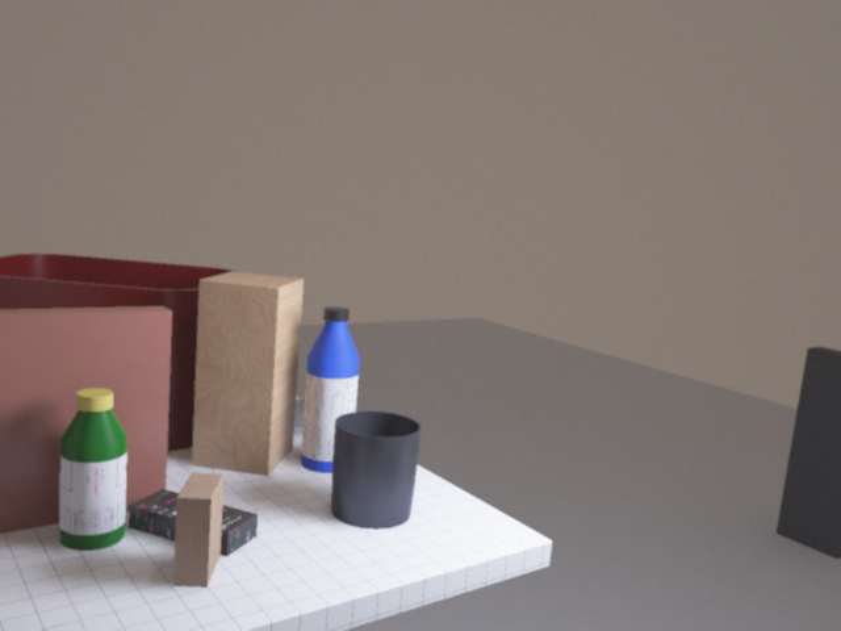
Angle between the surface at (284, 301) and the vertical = 0°
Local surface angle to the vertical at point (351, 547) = 90°
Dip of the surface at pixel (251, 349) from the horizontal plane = 90°
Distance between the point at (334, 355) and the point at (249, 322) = 0.10 metres
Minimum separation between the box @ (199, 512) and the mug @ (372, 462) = 0.13 metres
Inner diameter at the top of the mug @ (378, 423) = 0.09 metres
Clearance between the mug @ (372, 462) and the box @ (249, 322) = 0.10 metres
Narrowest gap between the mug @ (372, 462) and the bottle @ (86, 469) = 0.20 metres
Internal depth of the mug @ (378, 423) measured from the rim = 0.09 metres
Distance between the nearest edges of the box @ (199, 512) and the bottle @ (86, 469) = 0.07 metres
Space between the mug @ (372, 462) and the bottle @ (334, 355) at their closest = 0.06 metres
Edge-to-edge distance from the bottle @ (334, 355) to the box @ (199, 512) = 0.23 metres
